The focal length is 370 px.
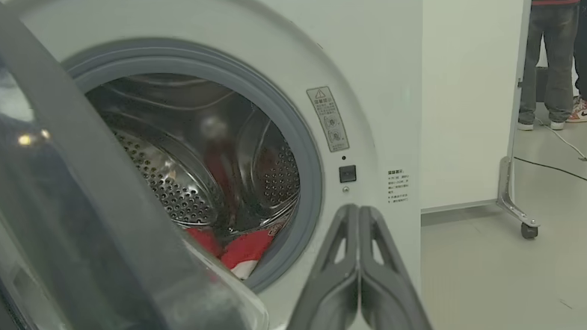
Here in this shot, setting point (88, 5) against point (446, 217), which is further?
point (446, 217)

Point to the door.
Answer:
(73, 231)

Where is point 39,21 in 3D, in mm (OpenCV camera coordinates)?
(-229, -131, 379)

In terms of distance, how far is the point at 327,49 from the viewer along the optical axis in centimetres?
38.6

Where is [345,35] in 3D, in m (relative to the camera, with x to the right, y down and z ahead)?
(0.055, -0.134, 0.382)

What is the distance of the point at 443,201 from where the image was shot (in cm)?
116.6

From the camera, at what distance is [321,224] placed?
0.468 metres

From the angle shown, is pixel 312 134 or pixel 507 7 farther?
pixel 507 7

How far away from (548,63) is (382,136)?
7.448 ft

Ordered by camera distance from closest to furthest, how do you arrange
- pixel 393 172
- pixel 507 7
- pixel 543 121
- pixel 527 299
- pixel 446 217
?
1. pixel 393 172
2. pixel 527 299
3. pixel 507 7
4. pixel 446 217
5. pixel 543 121

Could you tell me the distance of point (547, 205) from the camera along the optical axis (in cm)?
123.1

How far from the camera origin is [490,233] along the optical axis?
111.3 cm

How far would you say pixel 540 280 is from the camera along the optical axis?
0.858m

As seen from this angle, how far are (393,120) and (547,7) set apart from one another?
2.066m

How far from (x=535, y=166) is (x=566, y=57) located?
2.948 feet

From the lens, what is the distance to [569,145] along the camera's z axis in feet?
5.999

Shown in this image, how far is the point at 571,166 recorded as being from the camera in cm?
153.9

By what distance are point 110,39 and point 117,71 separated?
0.030 metres
